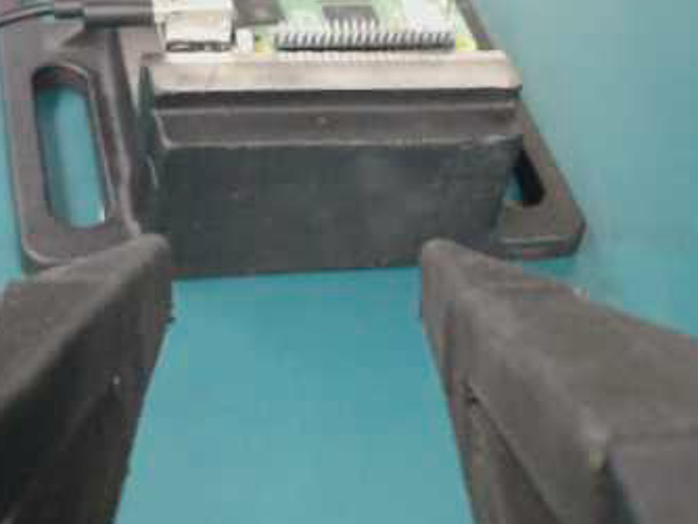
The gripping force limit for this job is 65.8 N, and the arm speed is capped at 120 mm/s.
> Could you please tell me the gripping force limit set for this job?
The gripping force limit is 65.8 N.
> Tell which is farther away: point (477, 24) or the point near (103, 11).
Point (477, 24)
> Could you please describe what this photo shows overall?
Two dark gripper fingers reach in from the lower corners over a blue-green surface. Ahead of them is a black holder with slotted sides and a thick jaw-like block at the front. A green circuit board with a row of metal pins is partly visible at the top, with a dark cable to the left.
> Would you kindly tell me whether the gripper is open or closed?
It is open.
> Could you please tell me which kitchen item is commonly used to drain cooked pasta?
A colander
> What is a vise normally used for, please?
Holding a workpiece firmly in place
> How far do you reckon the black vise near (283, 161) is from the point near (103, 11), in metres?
0.059 meters
